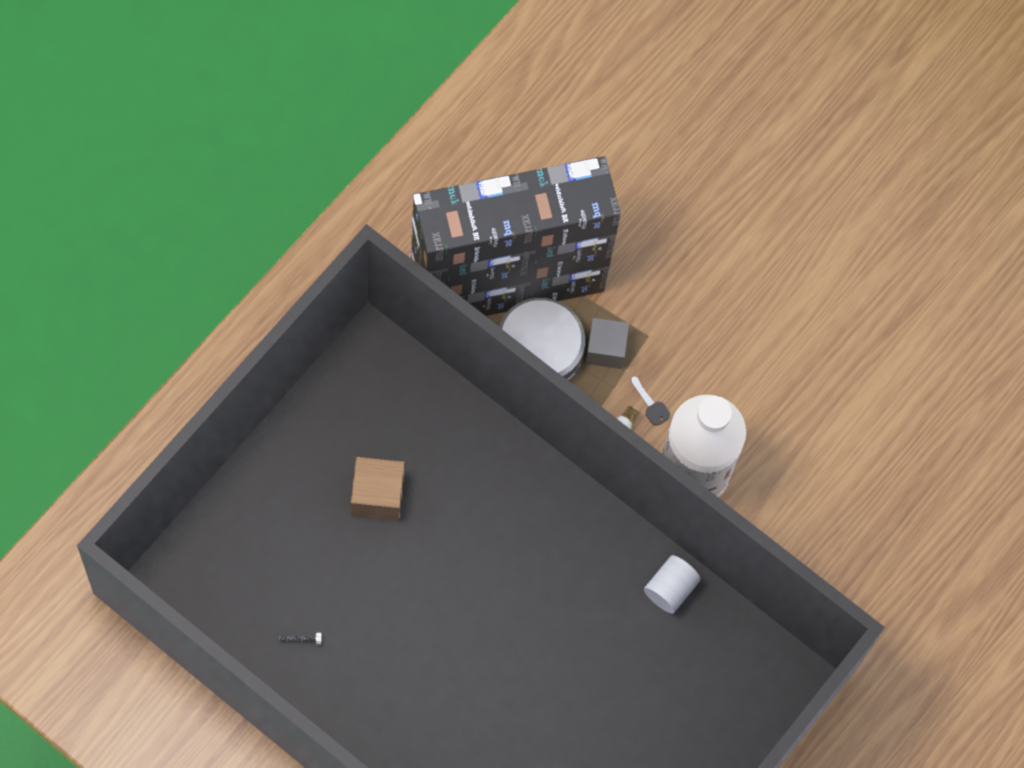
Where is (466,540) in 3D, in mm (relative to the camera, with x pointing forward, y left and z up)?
(2835, 43, -149)

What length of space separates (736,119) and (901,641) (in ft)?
1.817

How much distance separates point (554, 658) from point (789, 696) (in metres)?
0.223

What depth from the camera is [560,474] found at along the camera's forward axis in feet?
9.386

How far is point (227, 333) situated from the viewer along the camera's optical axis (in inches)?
113.94

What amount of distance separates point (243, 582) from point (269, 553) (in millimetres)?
37

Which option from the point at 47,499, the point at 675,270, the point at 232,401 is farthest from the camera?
the point at 47,499

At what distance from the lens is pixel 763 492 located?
9.408ft

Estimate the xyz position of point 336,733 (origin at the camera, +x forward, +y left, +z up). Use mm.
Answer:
(2770, 163, -324)

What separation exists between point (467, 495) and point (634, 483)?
17.0 cm

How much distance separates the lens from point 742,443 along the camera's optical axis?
9.015 feet

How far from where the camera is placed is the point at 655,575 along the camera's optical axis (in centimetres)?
280.8

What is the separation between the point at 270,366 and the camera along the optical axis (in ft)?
9.042

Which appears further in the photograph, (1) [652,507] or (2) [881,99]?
(2) [881,99]

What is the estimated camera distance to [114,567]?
8.659 feet

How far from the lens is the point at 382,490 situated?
2.800 m

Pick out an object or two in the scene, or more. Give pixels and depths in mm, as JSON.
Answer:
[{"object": "block", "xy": [377, 488], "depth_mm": 2800}, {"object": "box", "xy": [520, 235], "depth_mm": 2722}]
